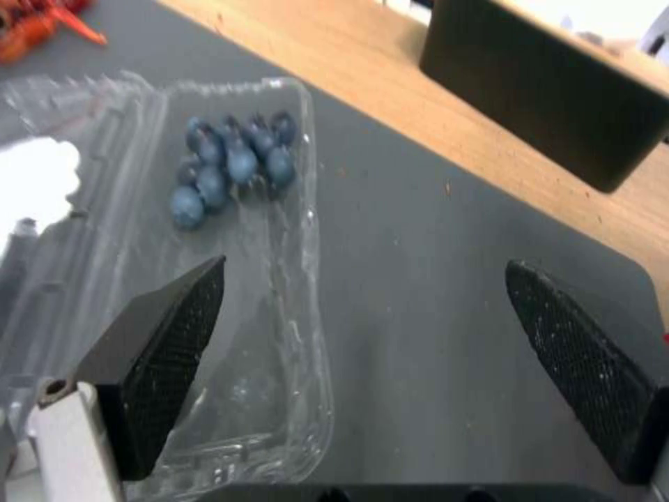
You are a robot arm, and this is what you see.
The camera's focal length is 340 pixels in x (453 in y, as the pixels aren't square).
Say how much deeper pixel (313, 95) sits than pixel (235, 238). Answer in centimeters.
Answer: 9.5 centimetres
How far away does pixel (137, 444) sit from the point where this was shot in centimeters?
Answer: 7.1 centimetres
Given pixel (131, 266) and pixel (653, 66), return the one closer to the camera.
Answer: Pixel (131, 266)
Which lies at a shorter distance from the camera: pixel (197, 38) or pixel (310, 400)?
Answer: Pixel (310, 400)
